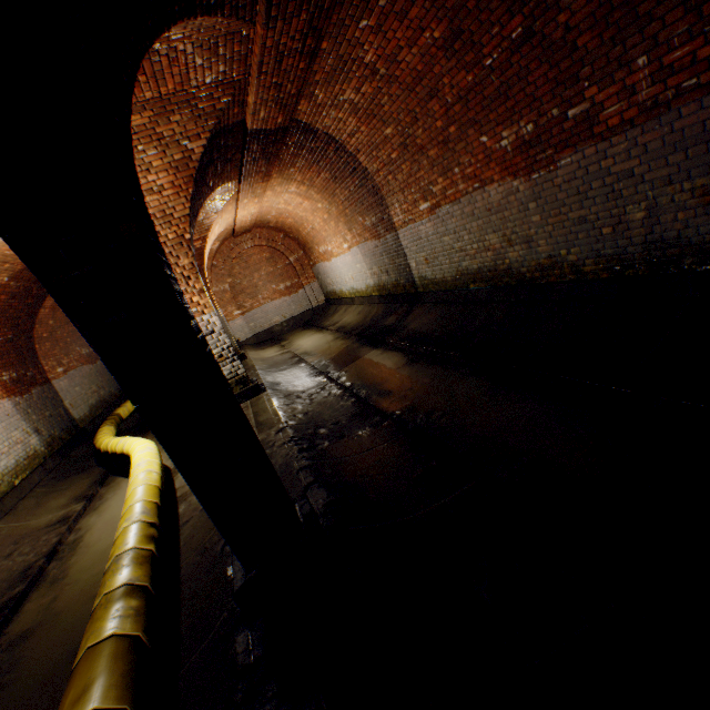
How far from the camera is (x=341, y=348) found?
32.3ft

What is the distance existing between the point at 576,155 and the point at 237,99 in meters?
4.53

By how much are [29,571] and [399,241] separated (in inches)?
345

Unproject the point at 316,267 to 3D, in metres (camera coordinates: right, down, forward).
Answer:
(-1.73, -3.93, 16.03)

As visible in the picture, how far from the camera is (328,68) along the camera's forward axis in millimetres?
5156

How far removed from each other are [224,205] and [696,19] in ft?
31.0

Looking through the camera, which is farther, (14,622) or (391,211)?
(391,211)

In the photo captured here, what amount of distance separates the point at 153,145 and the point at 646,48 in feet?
18.7

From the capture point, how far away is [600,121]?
3795 mm

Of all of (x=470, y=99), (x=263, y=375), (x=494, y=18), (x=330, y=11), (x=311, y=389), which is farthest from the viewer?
(x=263, y=375)

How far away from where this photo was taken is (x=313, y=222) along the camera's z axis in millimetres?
12648

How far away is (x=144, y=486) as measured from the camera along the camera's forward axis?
4324 mm

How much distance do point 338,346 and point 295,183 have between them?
4.72 m

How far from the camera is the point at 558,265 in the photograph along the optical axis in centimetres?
509

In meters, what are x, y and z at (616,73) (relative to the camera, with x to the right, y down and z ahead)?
(2.56, -2.75, 3.47)

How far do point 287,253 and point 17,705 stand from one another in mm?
15497

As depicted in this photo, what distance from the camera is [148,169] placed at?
5152 millimetres

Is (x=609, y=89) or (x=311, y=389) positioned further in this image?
(x=311, y=389)

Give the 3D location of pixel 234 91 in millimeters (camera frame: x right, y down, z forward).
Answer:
(-1628, -3563, 4801)

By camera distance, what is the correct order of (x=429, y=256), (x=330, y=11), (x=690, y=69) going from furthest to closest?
1. (x=429, y=256)
2. (x=330, y=11)
3. (x=690, y=69)

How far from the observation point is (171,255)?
240 inches

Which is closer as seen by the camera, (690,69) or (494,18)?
(690,69)

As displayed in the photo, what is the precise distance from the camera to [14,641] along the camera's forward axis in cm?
375
